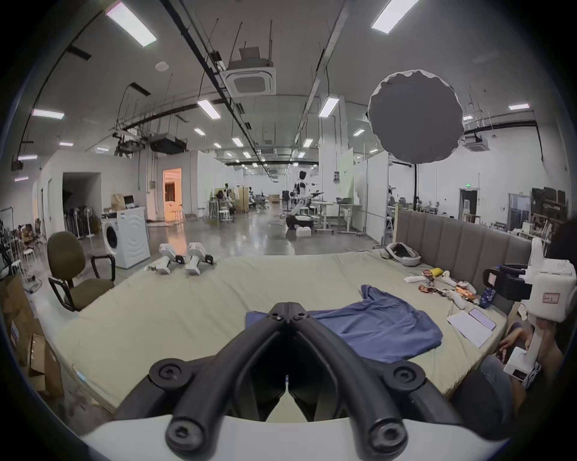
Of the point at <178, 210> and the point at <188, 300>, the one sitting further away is the point at <178, 210>.
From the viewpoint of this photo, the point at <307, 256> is 4.0 feet away.
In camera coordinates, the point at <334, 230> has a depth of 14.5 feet.
